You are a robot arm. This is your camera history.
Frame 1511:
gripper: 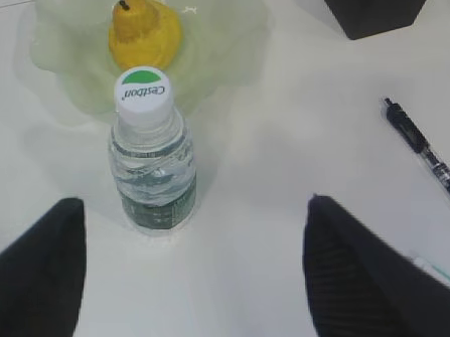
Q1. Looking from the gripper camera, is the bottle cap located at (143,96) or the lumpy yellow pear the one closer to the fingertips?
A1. The bottle cap

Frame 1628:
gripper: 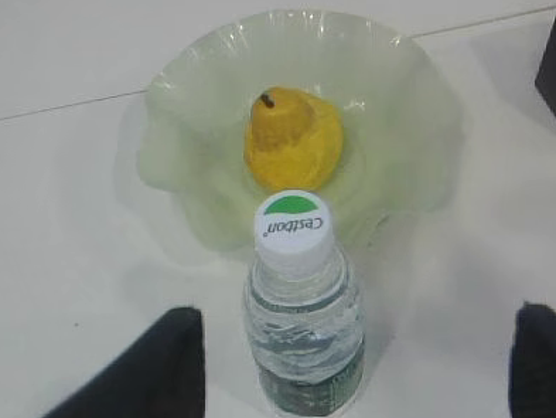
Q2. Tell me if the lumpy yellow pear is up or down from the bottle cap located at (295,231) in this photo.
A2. Up

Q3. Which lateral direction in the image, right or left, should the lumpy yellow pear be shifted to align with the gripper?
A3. Right

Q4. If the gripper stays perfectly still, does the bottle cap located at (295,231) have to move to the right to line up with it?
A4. Yes

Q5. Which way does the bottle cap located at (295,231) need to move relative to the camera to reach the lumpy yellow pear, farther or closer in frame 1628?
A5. Farther

